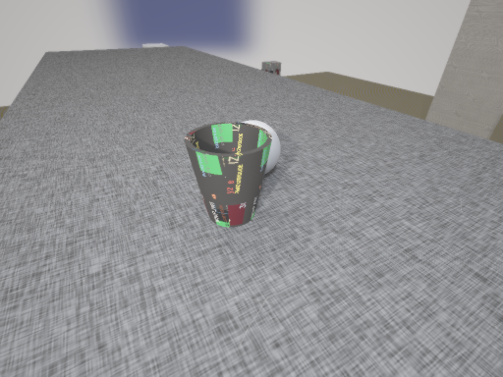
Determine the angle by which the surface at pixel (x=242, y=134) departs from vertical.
roughly 8 deg
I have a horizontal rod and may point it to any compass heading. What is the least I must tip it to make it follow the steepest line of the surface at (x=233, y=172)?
roughly 81 deg
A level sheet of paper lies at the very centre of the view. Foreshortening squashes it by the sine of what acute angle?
roughly 33 deg
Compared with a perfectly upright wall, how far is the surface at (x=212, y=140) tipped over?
roughly 9 deg
